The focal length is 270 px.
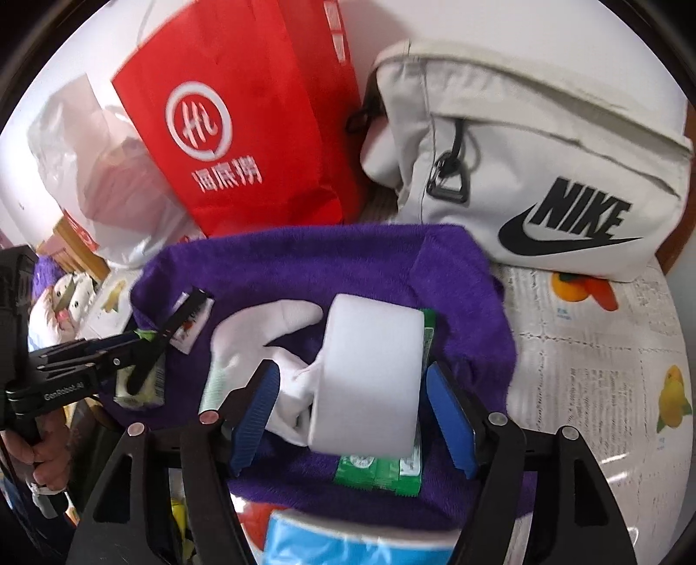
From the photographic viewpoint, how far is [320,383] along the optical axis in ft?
0.400

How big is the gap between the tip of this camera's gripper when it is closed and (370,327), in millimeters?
23

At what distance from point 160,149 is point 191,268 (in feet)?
0.489

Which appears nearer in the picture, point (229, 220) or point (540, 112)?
point (540, 112)

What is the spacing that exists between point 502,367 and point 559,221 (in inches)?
4.61

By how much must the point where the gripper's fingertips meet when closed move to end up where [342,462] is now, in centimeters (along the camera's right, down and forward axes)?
(-0.8, 6.8, 1.7)

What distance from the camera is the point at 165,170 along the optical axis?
0.237 m

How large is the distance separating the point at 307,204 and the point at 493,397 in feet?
0.714

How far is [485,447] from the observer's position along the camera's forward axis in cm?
6.5

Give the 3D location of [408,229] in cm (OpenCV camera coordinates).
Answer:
(4.3, -5.3, 20.5)

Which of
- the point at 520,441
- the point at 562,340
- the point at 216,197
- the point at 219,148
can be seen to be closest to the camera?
the point at 520,441

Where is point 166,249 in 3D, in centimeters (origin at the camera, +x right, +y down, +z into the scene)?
(-23.4, -5.9, 27.3)

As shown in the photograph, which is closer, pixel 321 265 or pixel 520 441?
pixel 520 441

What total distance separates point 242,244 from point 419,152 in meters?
0.186

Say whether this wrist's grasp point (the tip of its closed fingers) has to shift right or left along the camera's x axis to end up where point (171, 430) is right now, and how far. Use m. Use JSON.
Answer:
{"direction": "left", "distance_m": 0.063}

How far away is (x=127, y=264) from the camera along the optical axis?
0.308 meters

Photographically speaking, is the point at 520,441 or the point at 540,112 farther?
the point at 540,112

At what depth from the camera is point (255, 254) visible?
252mm

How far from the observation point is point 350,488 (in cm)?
12.9

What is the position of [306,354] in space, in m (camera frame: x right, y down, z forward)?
(-0.036, 0.044, 0.196)

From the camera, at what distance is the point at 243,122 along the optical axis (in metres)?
0.173

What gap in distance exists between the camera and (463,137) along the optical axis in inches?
5.99

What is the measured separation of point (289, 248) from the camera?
0.242 meters

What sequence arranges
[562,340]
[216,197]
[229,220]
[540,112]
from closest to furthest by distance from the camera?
[540,112]
[562,340]
[216,197]
[229,220]

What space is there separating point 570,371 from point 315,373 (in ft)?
0.609

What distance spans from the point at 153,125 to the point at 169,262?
0.168 meters

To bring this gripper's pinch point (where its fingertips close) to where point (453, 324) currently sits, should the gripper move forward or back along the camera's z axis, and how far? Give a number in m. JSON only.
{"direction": "forward", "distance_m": 0.028}
